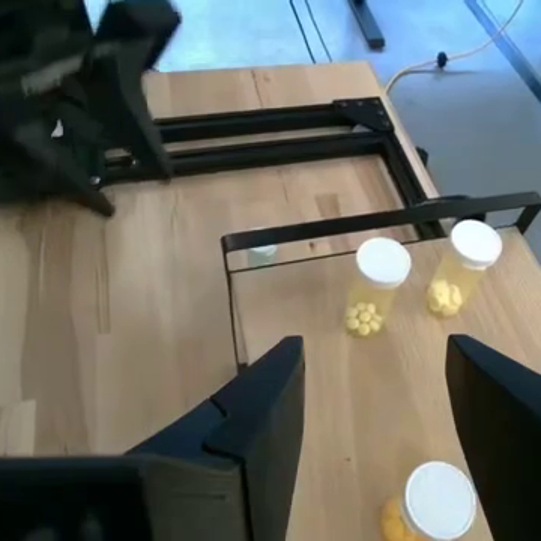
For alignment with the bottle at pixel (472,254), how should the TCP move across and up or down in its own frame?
right: 5.6 cm and down: 2.1 cm
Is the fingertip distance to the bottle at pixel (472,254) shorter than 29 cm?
yes
